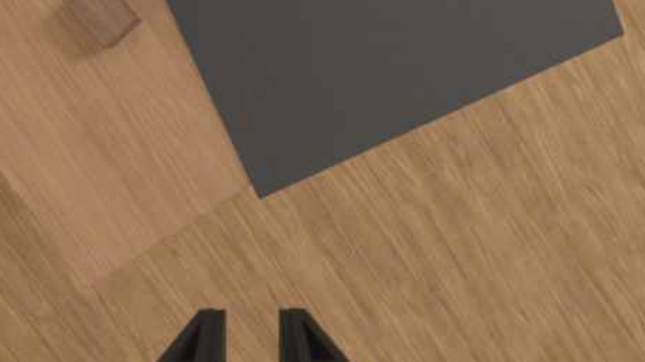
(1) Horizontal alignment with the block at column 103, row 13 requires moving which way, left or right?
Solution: Left.
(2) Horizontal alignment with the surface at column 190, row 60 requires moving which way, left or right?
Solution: Left.
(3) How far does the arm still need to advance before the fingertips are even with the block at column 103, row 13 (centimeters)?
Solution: 23.9 cm.
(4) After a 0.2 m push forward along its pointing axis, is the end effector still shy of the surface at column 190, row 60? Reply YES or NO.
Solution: YES.
